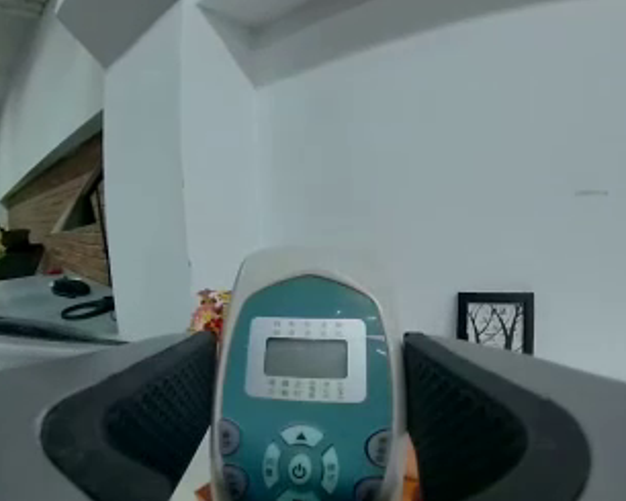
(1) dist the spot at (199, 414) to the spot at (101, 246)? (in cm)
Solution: 150.6
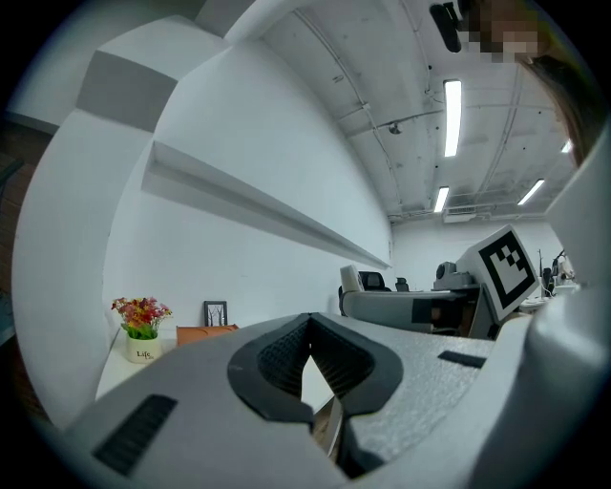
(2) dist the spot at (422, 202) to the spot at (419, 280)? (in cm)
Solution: 236.1
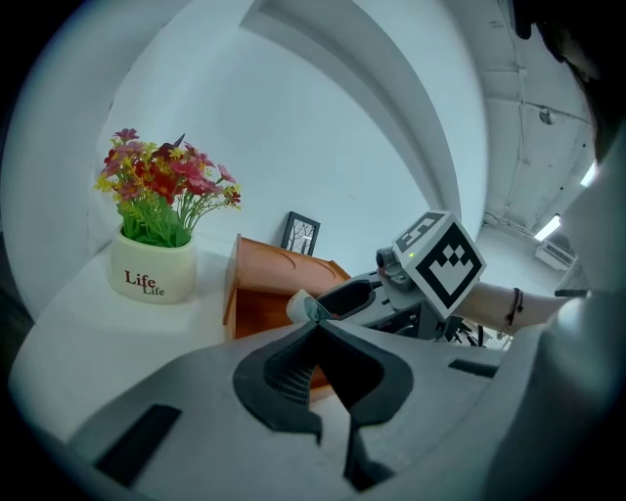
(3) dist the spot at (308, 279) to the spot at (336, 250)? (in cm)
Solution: 34.7
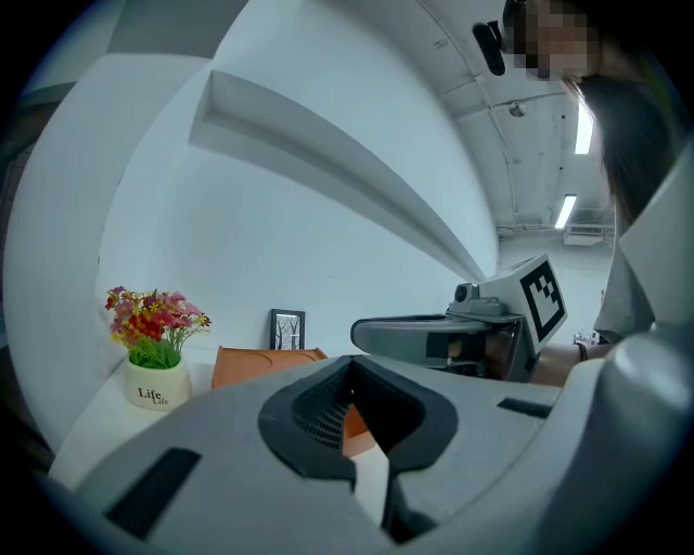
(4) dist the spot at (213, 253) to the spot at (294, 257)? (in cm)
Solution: 24.5
